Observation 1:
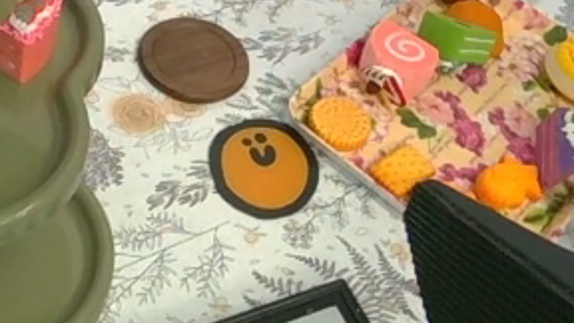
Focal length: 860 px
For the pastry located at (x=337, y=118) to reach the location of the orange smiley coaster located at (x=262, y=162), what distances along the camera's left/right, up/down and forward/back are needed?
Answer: Left: 6.1 cm, down: 3.1 cm, back: 2.6 cm
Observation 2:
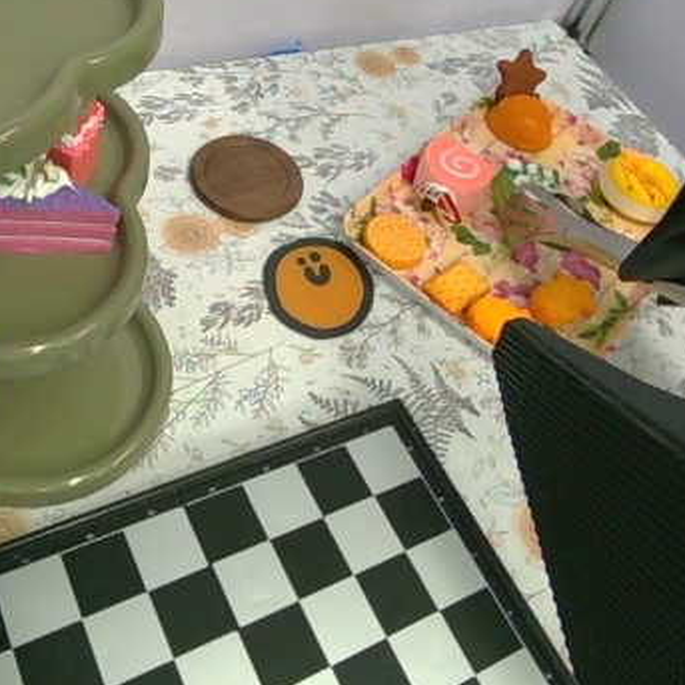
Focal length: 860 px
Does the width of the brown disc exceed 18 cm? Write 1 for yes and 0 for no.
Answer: 0
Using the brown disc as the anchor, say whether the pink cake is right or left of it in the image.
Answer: Left
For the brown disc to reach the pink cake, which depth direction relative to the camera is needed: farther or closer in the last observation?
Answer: Closer
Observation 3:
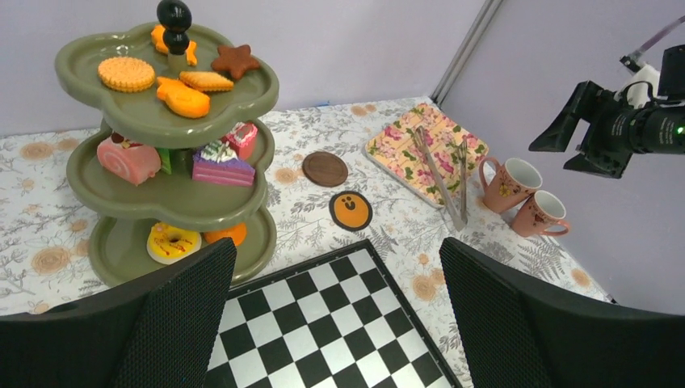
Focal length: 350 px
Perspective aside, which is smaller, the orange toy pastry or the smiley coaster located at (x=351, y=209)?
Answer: The orange toy pastry
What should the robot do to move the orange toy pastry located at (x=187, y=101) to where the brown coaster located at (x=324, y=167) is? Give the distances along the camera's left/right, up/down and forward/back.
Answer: Right: 10.6 cm, down: 3.0 cm, forward: 36.2 cm
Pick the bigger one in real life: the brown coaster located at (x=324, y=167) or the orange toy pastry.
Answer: The brown coaster
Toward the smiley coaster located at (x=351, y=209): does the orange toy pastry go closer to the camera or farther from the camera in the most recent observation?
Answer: Farther
